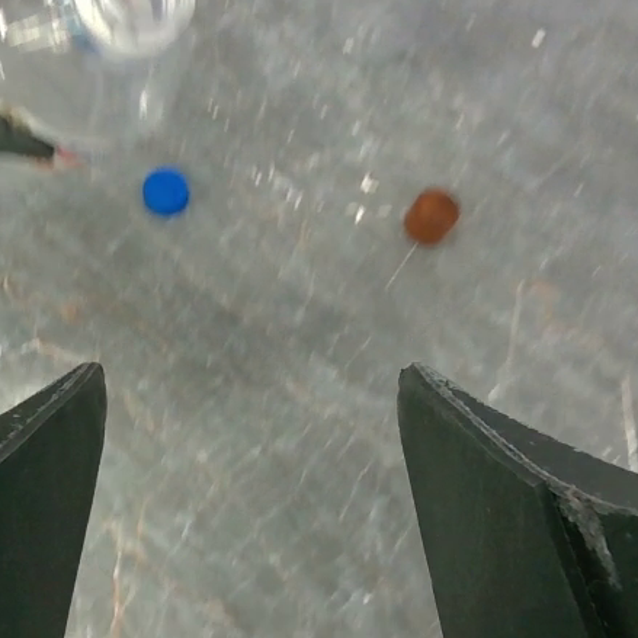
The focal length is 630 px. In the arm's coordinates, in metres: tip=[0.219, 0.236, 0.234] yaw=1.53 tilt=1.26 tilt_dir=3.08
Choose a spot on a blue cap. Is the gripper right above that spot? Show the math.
Blue cap: at (164, 186)
Where the gripper would land: (218, 476)
Gap right in the picture ≈ -0.039 m
Gap up in the picture ≈ 0.178 m
Picture right, in the arm's axes = (cos(yaw), sin(yaw)) = (cos(1.53), sin(1.53)) = (0.041, 0.999)
Picture up, in the arm's axes = (-sin(yaw), cos(yaw)) = (-0.999, 0.041)
Move = gap right * picture right + gap up * picture up = -0.039 * (0.041, 0.999) + 0.178 * (-0.999, 0.041) = (-0.179, -0.032) m
Goal = tip + move = (0.219, 0.236) + (-0.179, -0.032) = (0.040, 0.204) m
Distance to move = sqrt((-0.179)^2 + (-0.032)^2) = 0.182 m
Lined up (within 0.02 m)? 0.182 >= 0.02, so no
